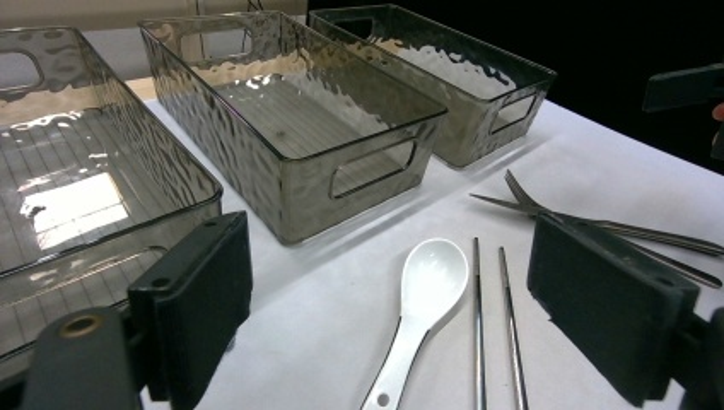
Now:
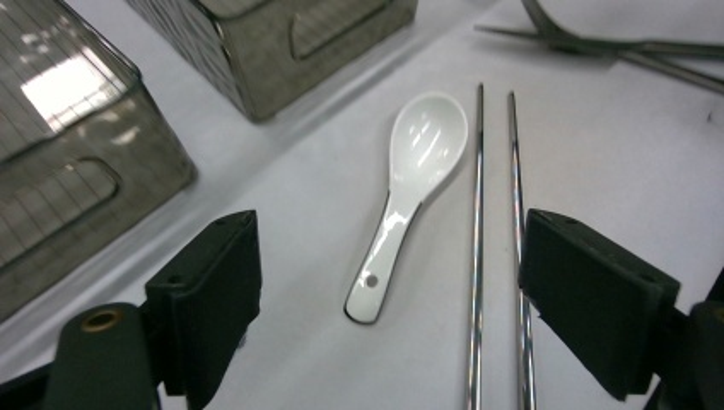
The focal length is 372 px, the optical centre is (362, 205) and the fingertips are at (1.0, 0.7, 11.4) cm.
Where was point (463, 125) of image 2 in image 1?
[464, 267]
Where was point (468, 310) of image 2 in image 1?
out of view
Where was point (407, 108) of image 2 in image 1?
[418, 247]
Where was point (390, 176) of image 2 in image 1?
[401, 304]
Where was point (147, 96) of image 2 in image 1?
[219, 207]
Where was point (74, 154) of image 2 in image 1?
[147, 242]
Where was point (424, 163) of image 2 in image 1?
[432, 294]
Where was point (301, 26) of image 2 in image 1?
[341, 173]
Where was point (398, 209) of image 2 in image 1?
[408, 334]
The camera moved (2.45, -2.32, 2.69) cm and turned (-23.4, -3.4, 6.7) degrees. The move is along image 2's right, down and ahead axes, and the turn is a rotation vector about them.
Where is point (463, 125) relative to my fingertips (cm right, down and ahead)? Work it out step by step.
Match in image 1: (464, 267)
Lens distortion: small
With the camera's turn undone = (464, 267) rotated by (23.4, 3.4, -6.7) degrees = (489, 98)
Shift in y = 98 - 125 = -27 px
Pixels from centre = 98 - 205 = -107 px
Depth = (focal length · move down - pixels from centre · move ahead) / shift = (372 · (-2.32) - (-107) · 2.69) / (-27) = (-863.04 - (-287.83)) / (-27) = -575.21 / (-27) = 21.3 cm
Right of the camera = (x - centre x) · depth / focal length = (463 - 362) · 21.3 / 372 = 5.8 cm
Down from the camera = (y - centre y) · depth / focal length = (125 - 205) · 21.3 / 372 = -4.6 cm
From the fingertips = (right, down, depth) - fingertips = (5.8, -4.6, 21.3) - (1.0, 0.7, 11.4) = (4.8, -5.3, 9.9) cm
If I closed now, would that point be between the fingertips? no
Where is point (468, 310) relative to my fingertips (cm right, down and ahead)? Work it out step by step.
Match in image 1: out of view, so can't triangulate
Estimated depth ≈ 18.7 cm
Right of the camera = (x - centre x) · depth / focal length = (468 - 362) · 18.7 / 372 = 5.3 cm
Down from the camera = (y - centre y) · depth / focal length = (310 - 205) · 18.7 / 372 = 5.3 cm
From the fingertips = (right, down, depth) - fingertips = (5.3, 5.3, 18.7) - (1.0, 0.7, 11.4) = (4.3, 4.6, 7.3) cm
If I closed now, would that point be between the fingertips? no
